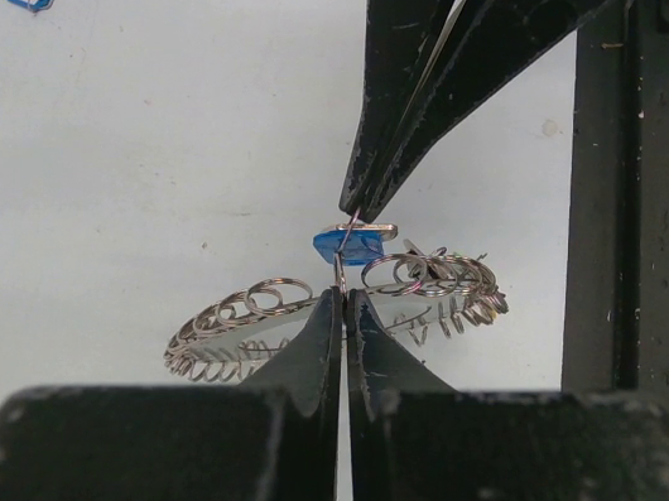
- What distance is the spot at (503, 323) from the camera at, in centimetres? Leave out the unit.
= 31.2
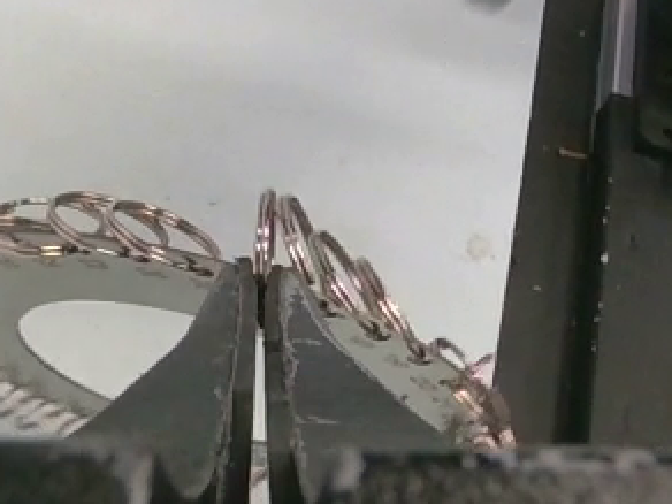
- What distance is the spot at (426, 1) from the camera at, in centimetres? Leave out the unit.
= 47.9
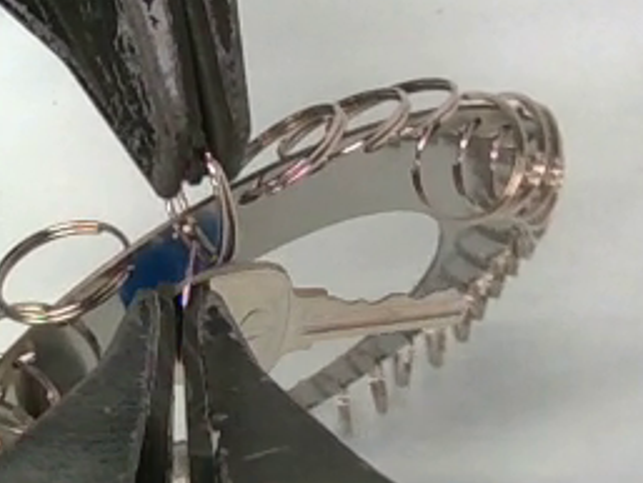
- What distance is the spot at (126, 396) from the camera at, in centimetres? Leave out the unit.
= 9.9
